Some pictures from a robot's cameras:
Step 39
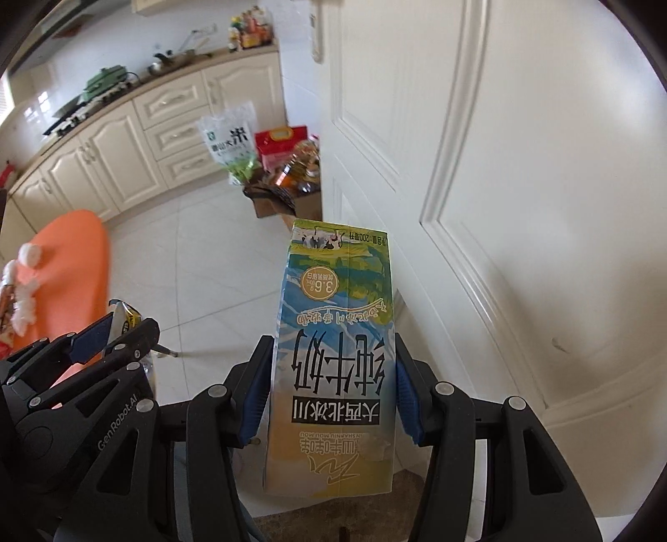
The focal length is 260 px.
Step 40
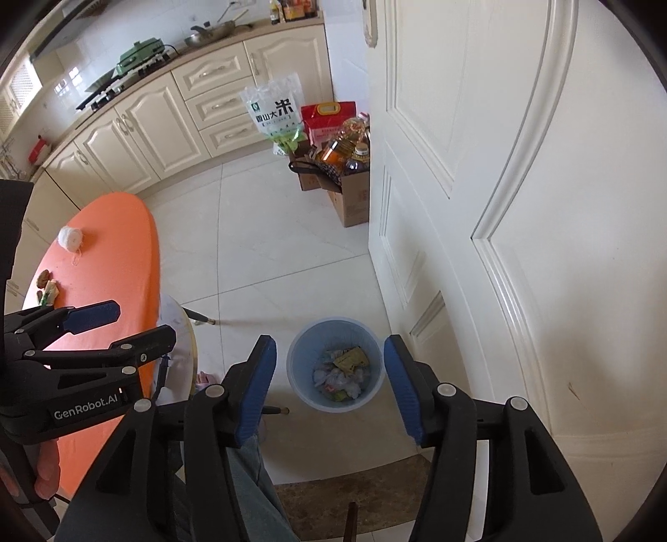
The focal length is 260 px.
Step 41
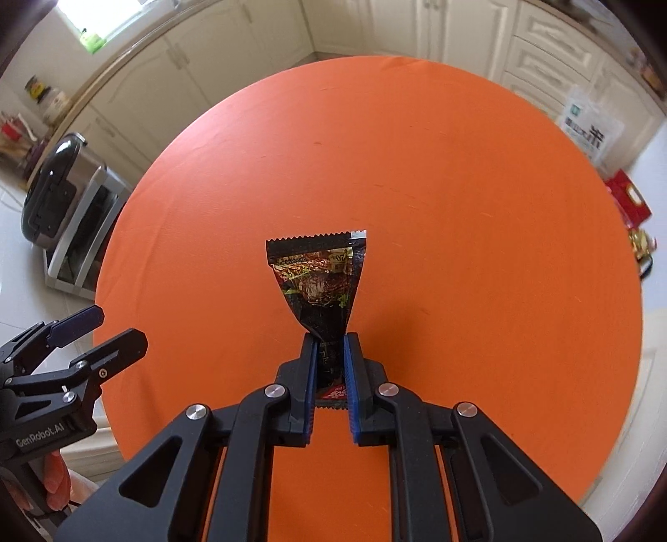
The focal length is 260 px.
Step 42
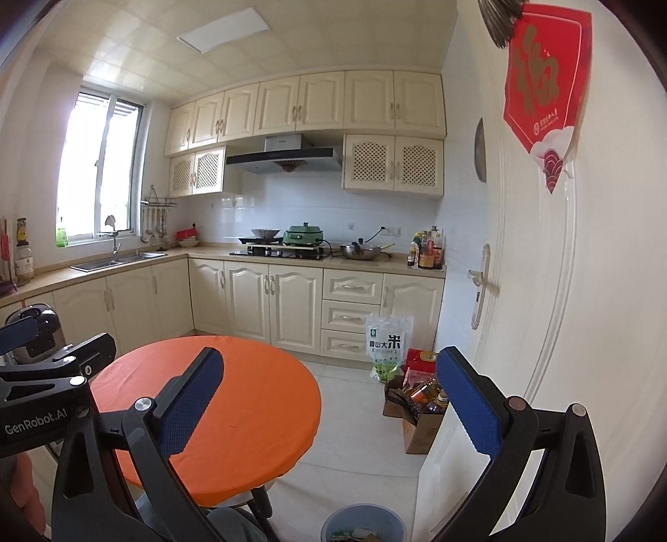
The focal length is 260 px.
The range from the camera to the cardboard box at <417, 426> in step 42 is 99.0 centimeters.
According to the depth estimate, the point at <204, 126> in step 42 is 196.8 centimeters from the camera.
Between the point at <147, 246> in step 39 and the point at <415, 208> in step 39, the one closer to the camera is the point at <415, 208> in step 39.
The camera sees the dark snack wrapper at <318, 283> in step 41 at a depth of 10.2 centimeters.
